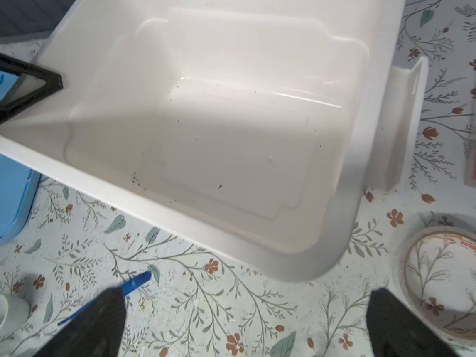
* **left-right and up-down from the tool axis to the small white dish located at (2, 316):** left: 30 centimeters and down: 25 centimeters
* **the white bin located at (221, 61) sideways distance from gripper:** left: 3 centimeters
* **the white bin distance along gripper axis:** 32 centimeters
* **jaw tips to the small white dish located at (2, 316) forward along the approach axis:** 16 centimeters
